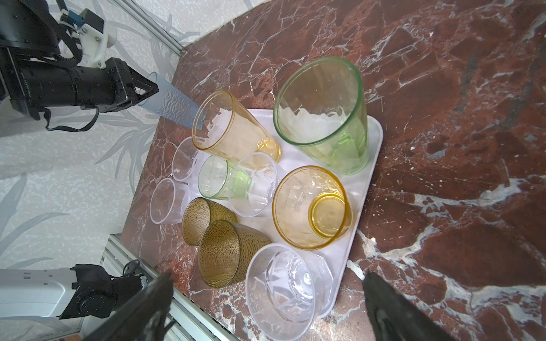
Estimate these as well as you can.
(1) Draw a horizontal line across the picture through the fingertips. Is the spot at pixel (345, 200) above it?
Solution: Yes.
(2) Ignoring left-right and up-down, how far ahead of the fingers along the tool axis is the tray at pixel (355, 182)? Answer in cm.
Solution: Close to 17.0 centimetres.
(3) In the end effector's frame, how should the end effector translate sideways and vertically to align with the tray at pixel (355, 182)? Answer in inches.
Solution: To center the tray at pixel (355, 182) on the tool axis, the gripper moves 4.8 inches to the right and 1.7 inches down.
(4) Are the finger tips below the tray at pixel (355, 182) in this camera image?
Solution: Yes.
